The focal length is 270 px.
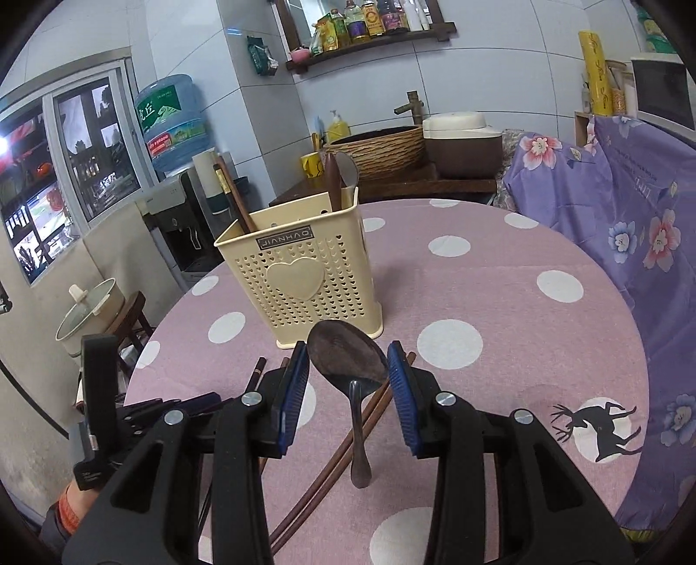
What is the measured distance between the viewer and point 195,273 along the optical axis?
3.327 feet

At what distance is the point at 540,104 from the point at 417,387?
50.06 inches

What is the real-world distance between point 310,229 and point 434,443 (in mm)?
188

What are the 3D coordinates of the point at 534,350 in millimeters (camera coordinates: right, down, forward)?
(189, 72, 218)

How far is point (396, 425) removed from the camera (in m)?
0.20

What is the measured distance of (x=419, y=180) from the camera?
2.419ft

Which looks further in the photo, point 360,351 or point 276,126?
point 276,126

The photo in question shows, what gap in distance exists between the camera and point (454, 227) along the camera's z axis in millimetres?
454

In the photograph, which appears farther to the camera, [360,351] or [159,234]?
[159,234]

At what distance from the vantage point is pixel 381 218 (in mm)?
560

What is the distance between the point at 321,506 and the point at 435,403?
170 millimetres

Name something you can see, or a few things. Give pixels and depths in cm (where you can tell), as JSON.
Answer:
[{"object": "cream heart-patterned holder", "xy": [300, 283], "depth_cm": 25.4}, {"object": "pink dotted table", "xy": [500, 305], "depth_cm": 28.2}, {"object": "basket basin", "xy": [378, 147], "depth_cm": 73.7}, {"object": "lidded pot", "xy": [87, 313]}, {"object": "metal spoon", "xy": [348, 356], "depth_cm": 11.1}, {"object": "purple floral cloth", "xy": [630, 217]}]

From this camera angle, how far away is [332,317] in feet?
0.93

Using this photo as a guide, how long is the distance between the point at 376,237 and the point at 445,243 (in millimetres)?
133

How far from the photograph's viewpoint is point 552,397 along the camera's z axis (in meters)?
0.17

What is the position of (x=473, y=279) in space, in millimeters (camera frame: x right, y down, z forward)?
(168, -1, 331)

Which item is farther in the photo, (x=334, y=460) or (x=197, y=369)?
(x=197, y=369)

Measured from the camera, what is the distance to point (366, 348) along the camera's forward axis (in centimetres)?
11.4
